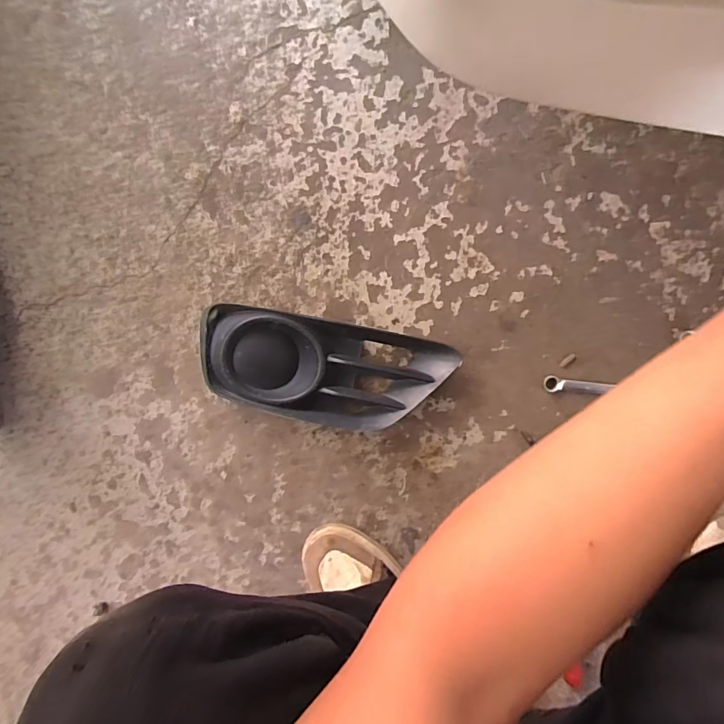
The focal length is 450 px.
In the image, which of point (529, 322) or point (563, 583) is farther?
point (529, 322)

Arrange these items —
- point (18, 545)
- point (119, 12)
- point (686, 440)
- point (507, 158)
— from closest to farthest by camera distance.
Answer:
1. point (686, 440)
2. point (507, 158)
3. point (119, 12)
4. point (18, 545)

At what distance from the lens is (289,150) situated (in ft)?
1.756

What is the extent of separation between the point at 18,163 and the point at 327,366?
49.0cm

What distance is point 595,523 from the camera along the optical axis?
17.6 cm

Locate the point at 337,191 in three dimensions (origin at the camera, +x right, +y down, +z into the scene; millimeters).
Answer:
(-28, -200, 531)

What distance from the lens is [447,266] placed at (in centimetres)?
51.9

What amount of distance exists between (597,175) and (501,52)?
0.284 metres

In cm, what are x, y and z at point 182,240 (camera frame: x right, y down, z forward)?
(-22.3, -15.1, 56.3)

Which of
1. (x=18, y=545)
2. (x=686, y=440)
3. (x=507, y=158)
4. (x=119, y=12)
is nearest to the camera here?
(x=686, y=440)

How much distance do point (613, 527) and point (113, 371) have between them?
59.0 centimetres

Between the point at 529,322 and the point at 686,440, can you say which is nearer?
the point at 686,440

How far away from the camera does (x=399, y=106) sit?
1.677 ft

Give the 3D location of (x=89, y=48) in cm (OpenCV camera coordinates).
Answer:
(-33.9, -39.1, 56.3)

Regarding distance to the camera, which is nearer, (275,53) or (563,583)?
(563,583)

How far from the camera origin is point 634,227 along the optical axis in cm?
48.9

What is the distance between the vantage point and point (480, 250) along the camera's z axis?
51.3 cm

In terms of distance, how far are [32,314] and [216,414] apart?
11.01 inches

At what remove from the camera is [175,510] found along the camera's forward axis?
596 mm

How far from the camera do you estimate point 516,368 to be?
0.515 meters

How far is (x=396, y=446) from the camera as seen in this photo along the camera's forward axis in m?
0.546

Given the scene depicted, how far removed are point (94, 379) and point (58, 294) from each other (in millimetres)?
120

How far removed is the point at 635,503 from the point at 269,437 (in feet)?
1.488
